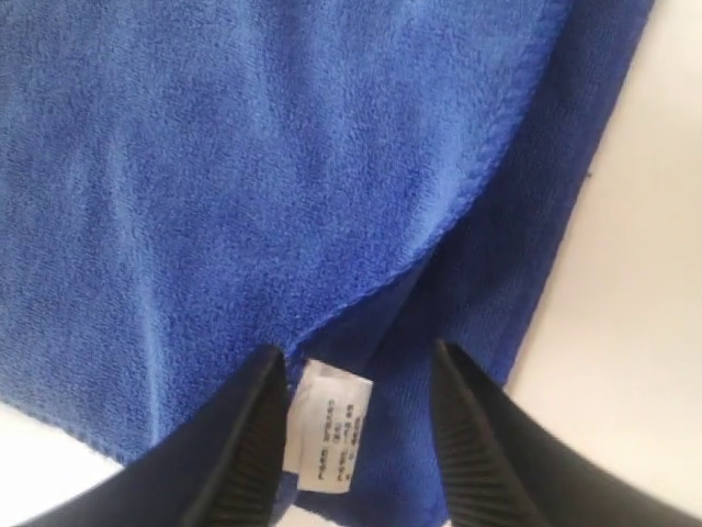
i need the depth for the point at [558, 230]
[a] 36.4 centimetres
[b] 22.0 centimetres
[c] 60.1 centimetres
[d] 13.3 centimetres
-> d
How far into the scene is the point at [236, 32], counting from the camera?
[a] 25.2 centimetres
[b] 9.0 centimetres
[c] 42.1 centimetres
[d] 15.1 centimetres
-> d
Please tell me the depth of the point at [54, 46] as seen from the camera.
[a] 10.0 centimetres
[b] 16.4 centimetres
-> b
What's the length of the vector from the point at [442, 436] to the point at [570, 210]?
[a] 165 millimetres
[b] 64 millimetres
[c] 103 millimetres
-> b
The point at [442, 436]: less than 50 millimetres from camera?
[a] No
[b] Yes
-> a
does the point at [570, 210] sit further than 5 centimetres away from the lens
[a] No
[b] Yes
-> b
